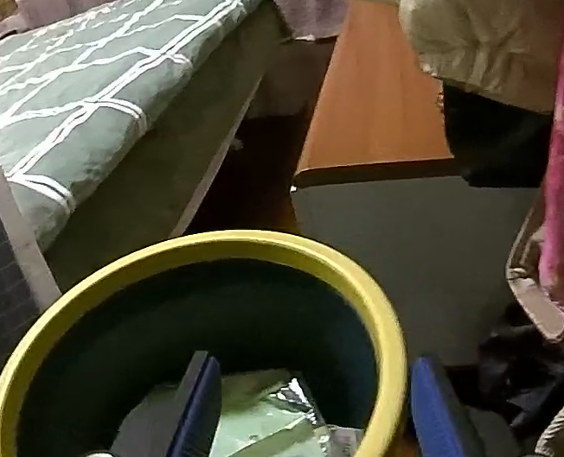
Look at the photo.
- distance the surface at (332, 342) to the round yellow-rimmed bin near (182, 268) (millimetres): 112
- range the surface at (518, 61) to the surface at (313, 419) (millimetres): 251
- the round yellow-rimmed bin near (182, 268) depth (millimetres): 356
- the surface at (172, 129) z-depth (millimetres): 1248
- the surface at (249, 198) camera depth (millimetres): 1881
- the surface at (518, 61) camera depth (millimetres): 237
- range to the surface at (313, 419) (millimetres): 334
